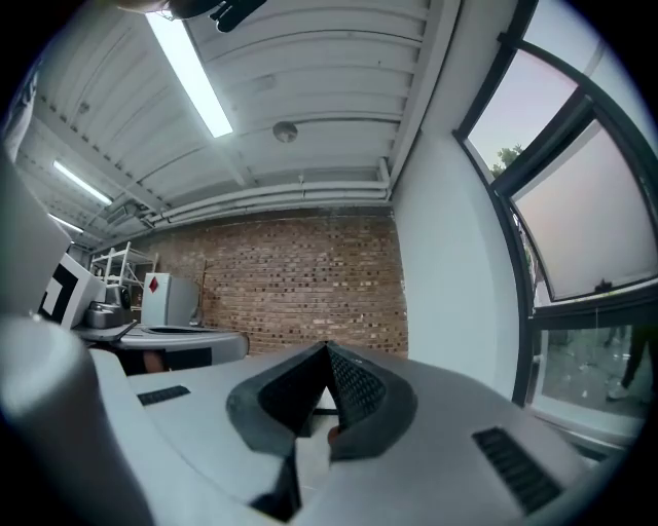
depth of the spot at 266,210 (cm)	193
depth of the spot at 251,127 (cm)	112
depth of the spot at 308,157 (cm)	157
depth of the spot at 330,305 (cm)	162
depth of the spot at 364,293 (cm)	164
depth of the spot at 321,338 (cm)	154
